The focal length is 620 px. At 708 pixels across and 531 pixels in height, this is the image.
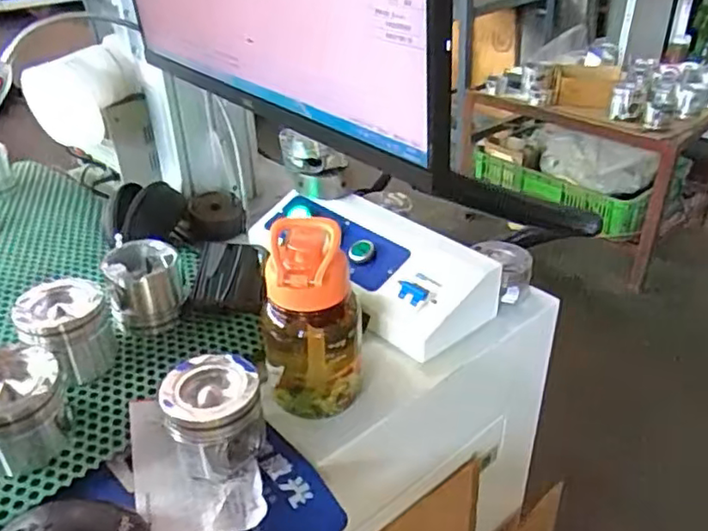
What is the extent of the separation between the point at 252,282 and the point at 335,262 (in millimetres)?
340

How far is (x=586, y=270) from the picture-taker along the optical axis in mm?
1901

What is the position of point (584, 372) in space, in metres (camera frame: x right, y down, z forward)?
(0.646, 0.300, 1.743)

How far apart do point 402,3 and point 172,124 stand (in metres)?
0.55

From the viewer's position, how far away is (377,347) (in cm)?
65.7

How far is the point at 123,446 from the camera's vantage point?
53.3 centimetres

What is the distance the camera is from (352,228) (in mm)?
751

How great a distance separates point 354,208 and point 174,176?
1.024ft

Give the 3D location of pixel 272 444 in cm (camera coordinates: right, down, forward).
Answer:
(-7.1, 15.6, 54.2)

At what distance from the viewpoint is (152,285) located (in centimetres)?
64.6

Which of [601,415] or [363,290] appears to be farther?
[601,415]

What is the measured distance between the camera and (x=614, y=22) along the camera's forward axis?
229.7 centimetres

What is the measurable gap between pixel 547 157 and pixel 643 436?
0.86m

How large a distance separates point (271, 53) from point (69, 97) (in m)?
0.45

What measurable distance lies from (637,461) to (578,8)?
1.51 meters

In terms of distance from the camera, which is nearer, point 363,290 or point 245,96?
point 245,96

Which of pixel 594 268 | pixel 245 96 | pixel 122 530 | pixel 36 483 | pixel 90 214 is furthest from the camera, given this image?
pixel 594 268

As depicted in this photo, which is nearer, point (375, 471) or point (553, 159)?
point (375, 471)

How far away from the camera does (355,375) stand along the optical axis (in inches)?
22.72

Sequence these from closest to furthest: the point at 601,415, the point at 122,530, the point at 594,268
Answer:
the point at 122,530 → the point at 601,415 → the point at 594,268

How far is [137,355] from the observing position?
0.62m

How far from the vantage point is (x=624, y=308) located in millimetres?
1892

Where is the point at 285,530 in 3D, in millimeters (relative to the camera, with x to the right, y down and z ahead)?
(-53, 207, 487)
